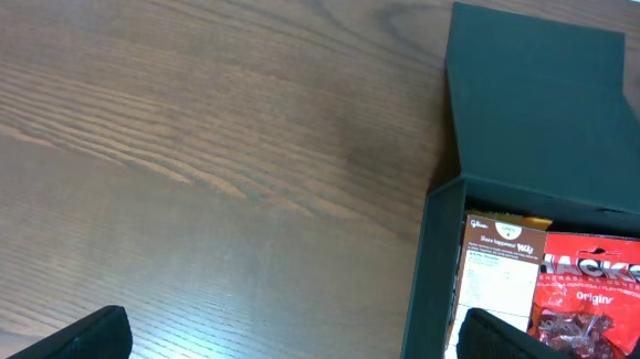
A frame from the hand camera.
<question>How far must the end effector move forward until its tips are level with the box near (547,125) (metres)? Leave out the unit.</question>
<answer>0.278</answer>
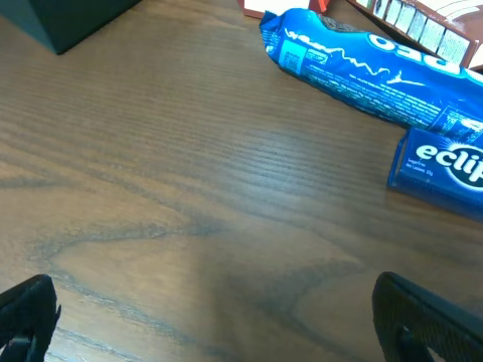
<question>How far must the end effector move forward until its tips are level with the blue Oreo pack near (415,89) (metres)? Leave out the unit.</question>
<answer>0.130</answer>
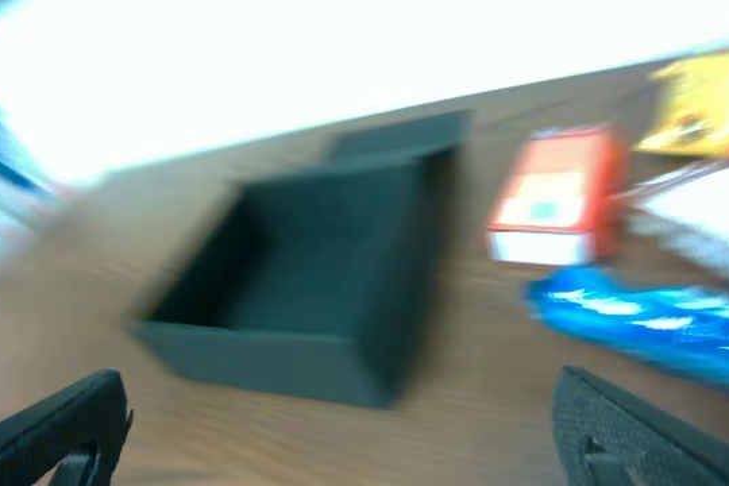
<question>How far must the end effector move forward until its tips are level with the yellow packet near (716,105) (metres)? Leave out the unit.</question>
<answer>0.281</answer>
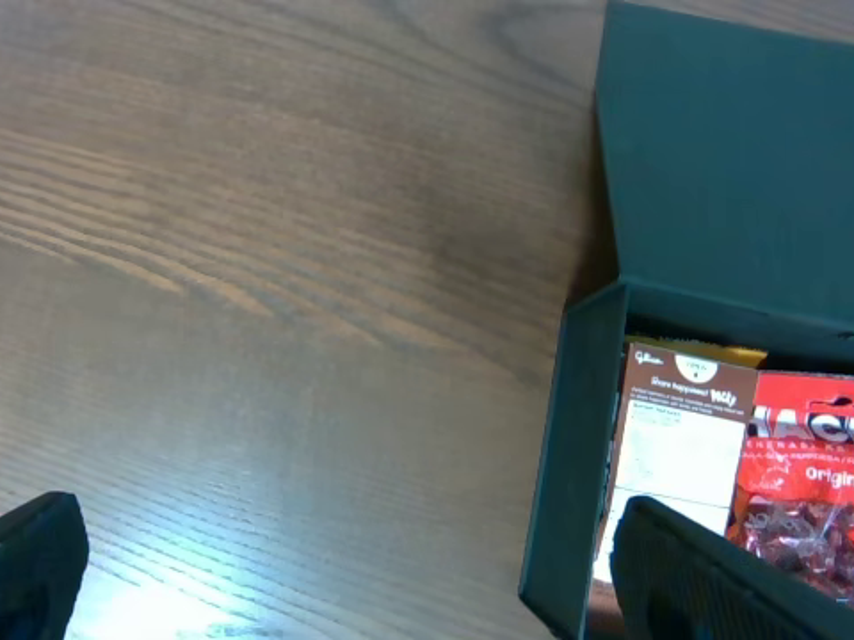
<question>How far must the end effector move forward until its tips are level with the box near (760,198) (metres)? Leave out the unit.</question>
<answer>0.278</answer>
